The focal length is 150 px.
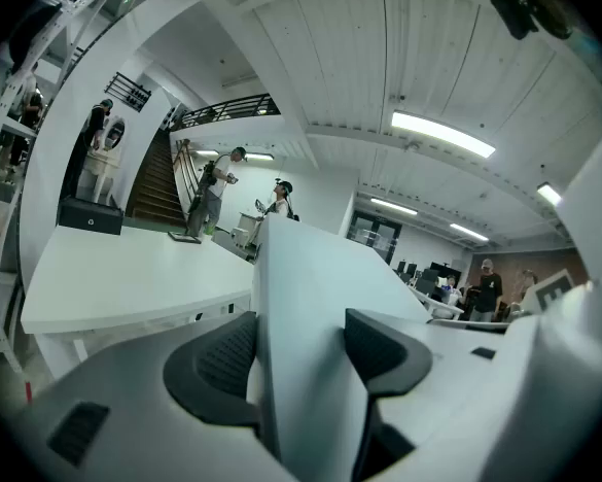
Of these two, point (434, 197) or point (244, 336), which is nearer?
point (244, 336)

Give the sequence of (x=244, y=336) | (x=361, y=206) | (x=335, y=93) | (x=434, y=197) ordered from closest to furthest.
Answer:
(x=244, y=336), (x=335, y=93), (x=434, y=197), (x=361, y=206)

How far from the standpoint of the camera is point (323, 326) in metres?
0.10

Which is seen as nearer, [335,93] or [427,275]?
[335,93]

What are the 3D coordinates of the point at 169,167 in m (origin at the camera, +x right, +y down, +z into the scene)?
(-3.817, -2.097, 3.424)

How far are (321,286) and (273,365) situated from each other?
71 mm

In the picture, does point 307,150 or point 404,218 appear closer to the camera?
point 307,150

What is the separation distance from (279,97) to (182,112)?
18.970ft

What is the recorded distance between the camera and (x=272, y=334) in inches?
3.35

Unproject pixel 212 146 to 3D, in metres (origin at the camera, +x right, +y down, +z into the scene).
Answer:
(-2.848, -3.005, 4.108)

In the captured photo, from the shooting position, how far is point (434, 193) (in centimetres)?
273.0

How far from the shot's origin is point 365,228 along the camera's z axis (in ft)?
16.12

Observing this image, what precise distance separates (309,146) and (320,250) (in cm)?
314.4

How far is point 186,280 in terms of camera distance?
0.43 m

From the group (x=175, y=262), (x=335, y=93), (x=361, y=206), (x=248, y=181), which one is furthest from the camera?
(x=361, y=206)

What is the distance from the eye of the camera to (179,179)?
3554mm

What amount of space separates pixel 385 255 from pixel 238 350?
213.60 inches

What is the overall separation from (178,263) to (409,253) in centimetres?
567.8

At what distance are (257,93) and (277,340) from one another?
561.3 cm

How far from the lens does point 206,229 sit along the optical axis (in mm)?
865

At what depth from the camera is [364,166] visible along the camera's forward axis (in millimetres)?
3057

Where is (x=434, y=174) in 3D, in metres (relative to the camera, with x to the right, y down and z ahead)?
(2.472, -1.206, 2.199)

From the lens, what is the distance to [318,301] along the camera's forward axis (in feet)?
0.38
